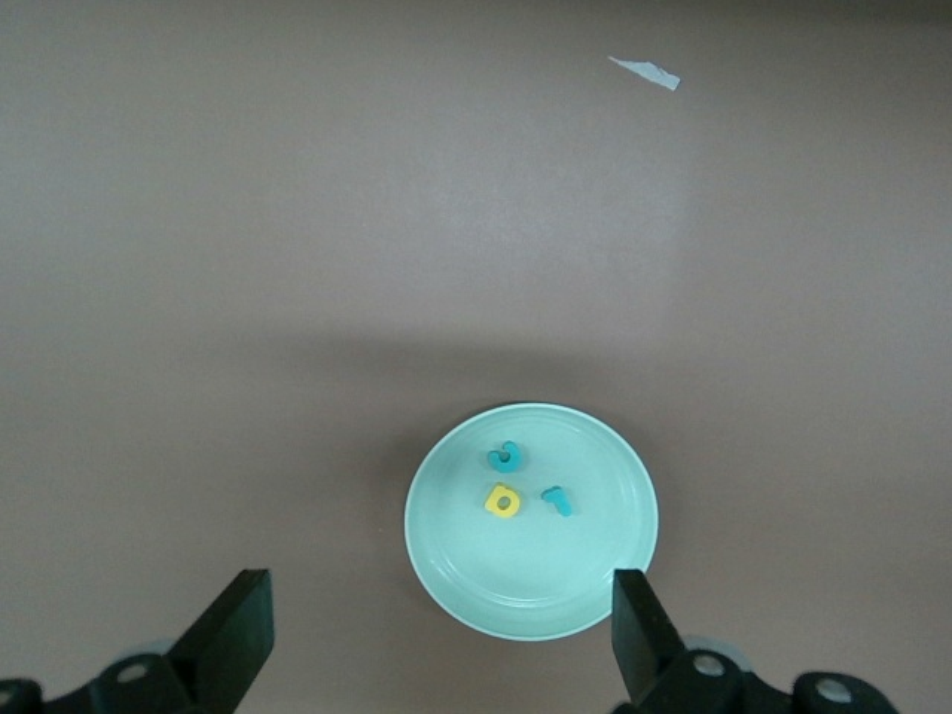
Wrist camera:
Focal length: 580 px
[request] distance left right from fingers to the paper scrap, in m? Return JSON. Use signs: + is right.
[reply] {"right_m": 0.134}
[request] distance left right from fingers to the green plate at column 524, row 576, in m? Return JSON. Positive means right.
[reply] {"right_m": 0.046}
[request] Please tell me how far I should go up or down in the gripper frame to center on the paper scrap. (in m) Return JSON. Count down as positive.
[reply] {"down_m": -0.255}
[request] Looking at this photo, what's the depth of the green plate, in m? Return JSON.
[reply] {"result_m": 0.476}
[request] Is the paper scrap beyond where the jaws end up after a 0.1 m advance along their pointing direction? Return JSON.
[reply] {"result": true}
